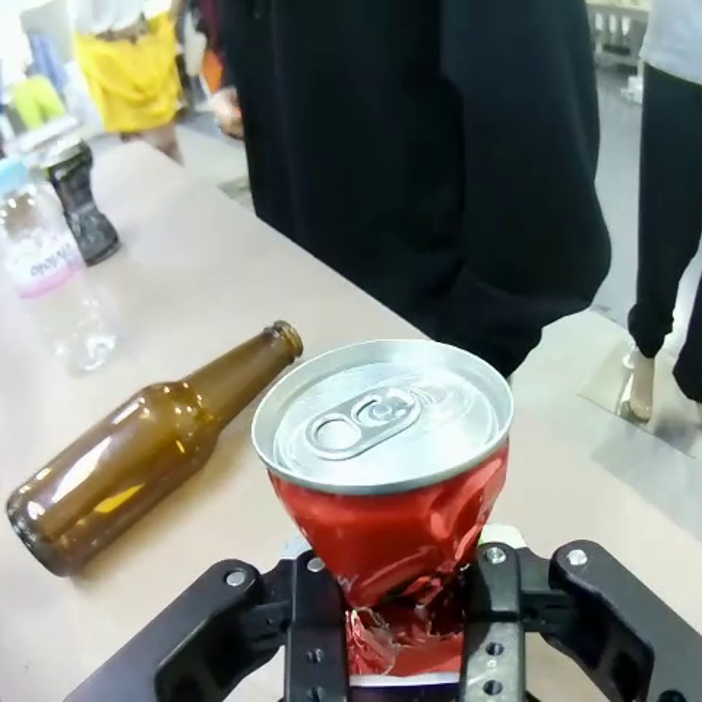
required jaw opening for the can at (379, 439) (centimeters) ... 5.3
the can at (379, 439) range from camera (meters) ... 0.104
